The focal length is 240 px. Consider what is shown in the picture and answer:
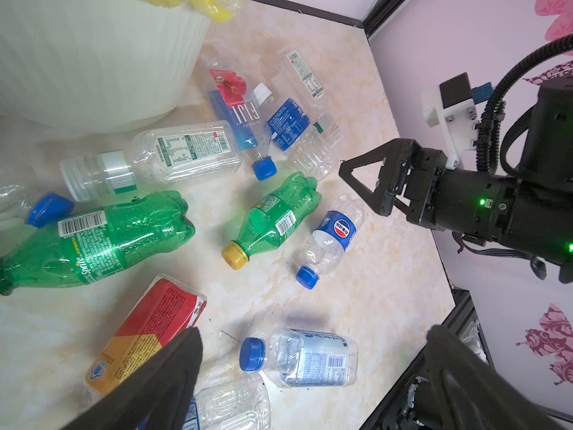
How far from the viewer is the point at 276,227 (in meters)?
0.306

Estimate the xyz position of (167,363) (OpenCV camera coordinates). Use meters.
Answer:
(-0.035, 0.042, 0.079)

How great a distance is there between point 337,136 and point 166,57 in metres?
0.277

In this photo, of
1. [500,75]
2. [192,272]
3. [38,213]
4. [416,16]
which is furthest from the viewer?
[416,16]

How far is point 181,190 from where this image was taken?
32.1 cm

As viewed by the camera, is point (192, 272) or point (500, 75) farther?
point (500, 75)

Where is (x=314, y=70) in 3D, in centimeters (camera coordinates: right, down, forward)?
(5.8, -27.5, 47.2)

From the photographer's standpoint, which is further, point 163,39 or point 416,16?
point 416,16

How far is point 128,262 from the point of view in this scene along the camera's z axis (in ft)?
0.806

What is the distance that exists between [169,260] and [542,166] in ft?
1.174

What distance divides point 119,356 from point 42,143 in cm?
21.1

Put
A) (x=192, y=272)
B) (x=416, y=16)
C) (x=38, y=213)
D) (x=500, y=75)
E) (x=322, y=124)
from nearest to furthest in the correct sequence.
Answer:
(x=38, y=213)
(x=192, y=272)
(x=322, y=124)
(x=500, y=75)
(x=416, y=16)

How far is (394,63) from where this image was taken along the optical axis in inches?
23.73

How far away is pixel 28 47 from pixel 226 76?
0.186 meters

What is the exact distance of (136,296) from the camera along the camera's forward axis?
0.283 metres

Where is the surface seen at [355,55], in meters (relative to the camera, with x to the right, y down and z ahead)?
(0.166, -0.359, 0.546)

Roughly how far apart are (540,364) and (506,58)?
0.649 meters

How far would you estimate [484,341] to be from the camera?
595 mm

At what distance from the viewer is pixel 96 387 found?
0.718 ft

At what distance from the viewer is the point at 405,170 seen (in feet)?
0.672

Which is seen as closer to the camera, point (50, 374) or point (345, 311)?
point (50, 374)

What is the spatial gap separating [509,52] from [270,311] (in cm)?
62.8

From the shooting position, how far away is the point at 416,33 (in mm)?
539
